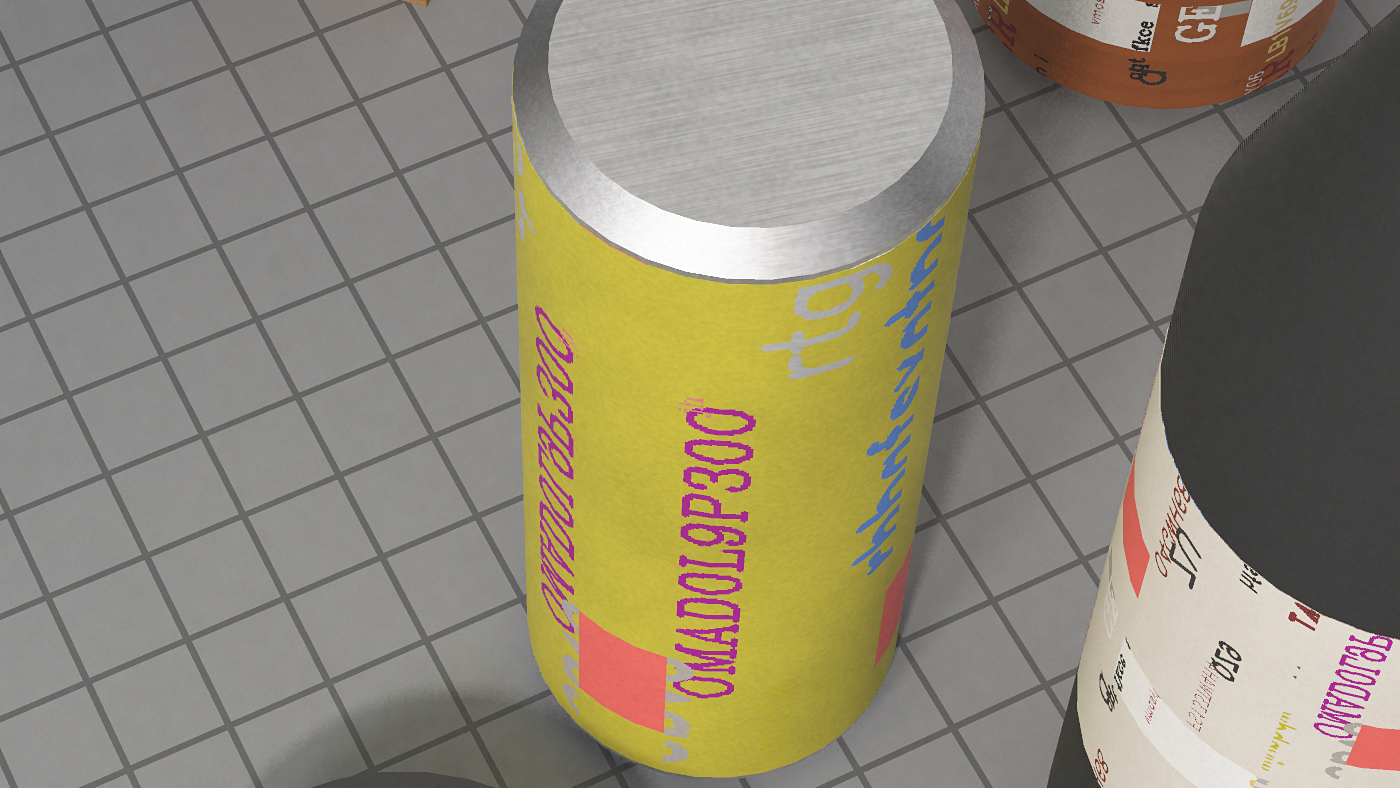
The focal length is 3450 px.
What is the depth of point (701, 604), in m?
0.435
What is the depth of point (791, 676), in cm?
45.6
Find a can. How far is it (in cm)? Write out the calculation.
Pixel: (731, 355)
Edges: (520, 390), (937, 390)
Apparent span = 937 - 520 = 417 px
Physical span ≈ 5.1 cm
Distance from the camera = focal length * physical span / apparent span = 3450 * 5.1 / 417 = 42.2 cm
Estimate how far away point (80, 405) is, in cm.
51.3
